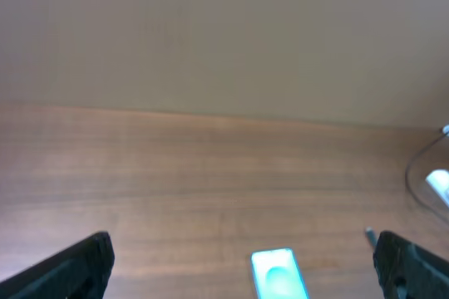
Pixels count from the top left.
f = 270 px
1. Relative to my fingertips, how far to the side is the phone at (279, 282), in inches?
2.0 in right, approximately.
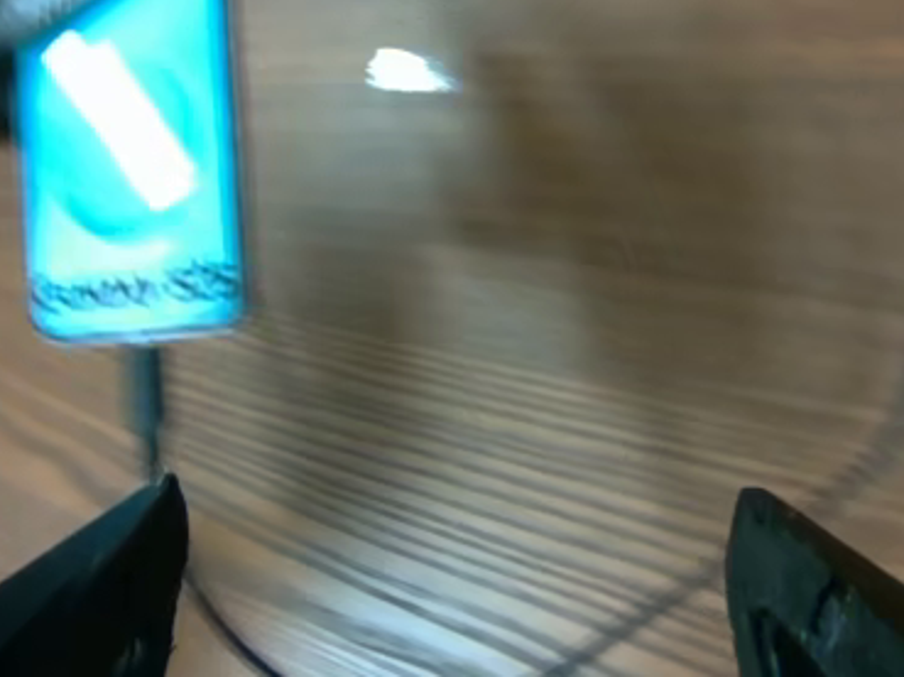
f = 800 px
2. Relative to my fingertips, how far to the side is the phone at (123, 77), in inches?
3.5 in left, approximately.
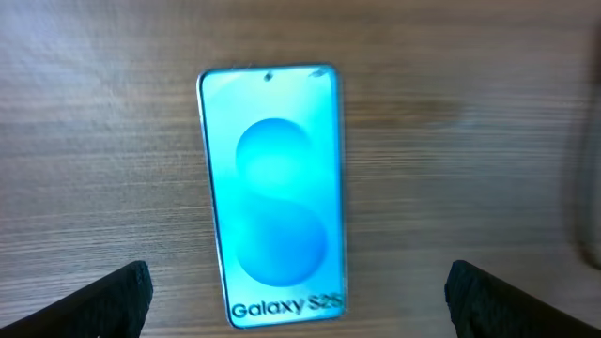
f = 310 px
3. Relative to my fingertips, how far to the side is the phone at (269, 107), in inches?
0.6 in left, approximately.
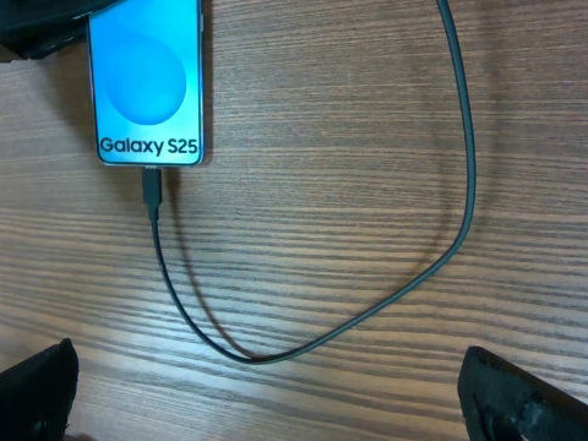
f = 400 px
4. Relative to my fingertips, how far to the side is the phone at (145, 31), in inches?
2.9 in left, approximately.
